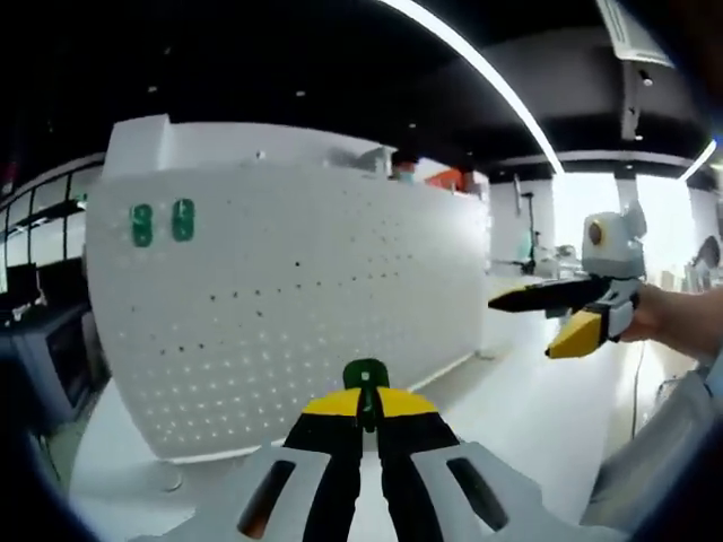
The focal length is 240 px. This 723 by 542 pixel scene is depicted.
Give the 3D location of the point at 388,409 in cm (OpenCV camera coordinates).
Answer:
(0.9, 5.1, 8.2)

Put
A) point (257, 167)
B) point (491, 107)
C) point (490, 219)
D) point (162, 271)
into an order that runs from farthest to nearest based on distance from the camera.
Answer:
point (490, 219) → point (491, 107) → point (257, 167) → point (162, 271)

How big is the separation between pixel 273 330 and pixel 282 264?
78 millimetres

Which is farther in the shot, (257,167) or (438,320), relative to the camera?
(438,320)

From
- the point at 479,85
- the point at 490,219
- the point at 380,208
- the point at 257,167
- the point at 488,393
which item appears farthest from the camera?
the point at 490,219

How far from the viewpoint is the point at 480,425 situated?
29.3 cm

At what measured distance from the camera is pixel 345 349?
322 mm

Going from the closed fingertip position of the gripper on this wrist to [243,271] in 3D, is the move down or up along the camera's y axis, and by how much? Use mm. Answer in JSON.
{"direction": "up", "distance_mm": 55}

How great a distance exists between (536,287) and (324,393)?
302 millimetres

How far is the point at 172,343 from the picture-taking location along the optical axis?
19.2cm

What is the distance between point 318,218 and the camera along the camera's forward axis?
281 millimetres

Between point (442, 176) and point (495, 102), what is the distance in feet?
6.186

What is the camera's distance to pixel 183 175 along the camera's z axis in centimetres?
18.3

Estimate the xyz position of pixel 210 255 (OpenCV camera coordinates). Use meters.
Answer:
(-0.162, -0.021, 0.214)

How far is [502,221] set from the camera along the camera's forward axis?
14.699 feet

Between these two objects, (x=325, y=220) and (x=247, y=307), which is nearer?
(x=247, y=307)

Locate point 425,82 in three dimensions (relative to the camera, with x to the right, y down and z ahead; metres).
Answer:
(0.645, -2.080, 1.904)

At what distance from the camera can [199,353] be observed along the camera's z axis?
0.212m

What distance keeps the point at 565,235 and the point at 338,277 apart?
17.472 ft

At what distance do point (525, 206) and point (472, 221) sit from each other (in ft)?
16.276

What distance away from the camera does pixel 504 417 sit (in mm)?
297

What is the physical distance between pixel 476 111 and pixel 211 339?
138.92 inches

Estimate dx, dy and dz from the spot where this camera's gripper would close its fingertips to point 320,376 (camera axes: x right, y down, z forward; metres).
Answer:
(-0.059, 0.086, 0.179)

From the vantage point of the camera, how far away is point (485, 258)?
524 mm

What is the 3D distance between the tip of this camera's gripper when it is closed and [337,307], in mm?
188

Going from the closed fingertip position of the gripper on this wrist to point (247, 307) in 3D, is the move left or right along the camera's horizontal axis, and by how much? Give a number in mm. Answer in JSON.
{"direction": "left", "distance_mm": 128}

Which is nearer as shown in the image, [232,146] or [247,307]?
[247,307]
